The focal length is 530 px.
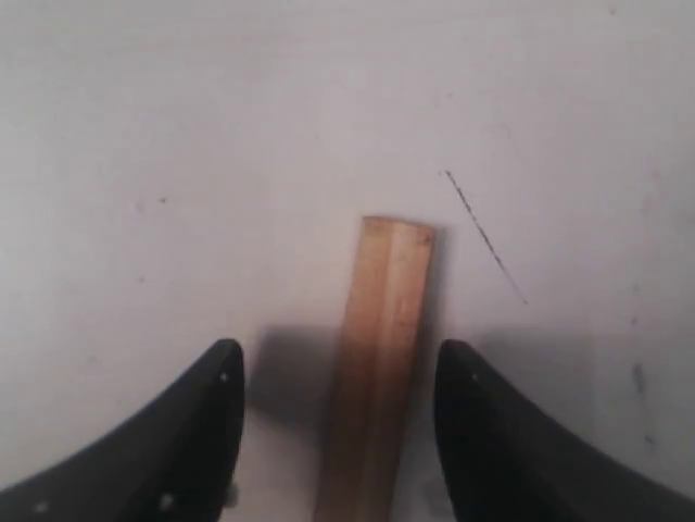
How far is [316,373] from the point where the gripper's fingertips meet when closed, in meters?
0.013

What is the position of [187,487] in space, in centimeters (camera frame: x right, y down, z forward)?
(-2.3, 3.5, 7.7)

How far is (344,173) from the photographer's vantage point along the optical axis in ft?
0.432

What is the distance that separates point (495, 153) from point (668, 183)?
0.142ft

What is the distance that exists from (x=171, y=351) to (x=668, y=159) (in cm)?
13.1

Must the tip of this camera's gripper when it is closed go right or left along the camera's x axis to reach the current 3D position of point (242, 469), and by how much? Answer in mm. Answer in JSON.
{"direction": "left", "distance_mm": 25}

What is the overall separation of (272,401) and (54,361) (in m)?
0.053

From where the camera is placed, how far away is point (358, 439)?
11.9 centimetres

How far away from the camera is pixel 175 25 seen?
131 millimetres

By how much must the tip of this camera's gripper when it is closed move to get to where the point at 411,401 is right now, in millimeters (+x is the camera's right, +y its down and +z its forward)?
(16, 8, 11)

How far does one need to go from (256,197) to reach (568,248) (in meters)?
0.078

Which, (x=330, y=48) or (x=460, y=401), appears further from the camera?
(x=330, y=48)

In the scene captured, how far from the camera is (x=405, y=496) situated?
0.130 m

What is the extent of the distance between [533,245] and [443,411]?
0.159ft

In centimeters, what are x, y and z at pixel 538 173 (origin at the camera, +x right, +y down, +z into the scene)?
(4.7, -1.6, 13.3)

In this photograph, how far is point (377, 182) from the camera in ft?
0.433

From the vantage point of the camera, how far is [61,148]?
0.427 ft

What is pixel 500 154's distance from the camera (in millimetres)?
133

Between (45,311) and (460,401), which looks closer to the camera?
(460,401)

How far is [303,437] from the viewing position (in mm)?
132

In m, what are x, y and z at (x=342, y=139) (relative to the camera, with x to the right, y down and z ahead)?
(-0.001, -0.025, 0.132)

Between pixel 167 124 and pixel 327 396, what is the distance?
77 millimetres

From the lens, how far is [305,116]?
0.132 meters

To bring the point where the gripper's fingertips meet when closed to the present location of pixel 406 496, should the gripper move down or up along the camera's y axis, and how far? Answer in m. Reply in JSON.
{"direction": "down", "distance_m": 0.030}

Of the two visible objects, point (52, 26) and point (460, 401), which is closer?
point (460, 401)
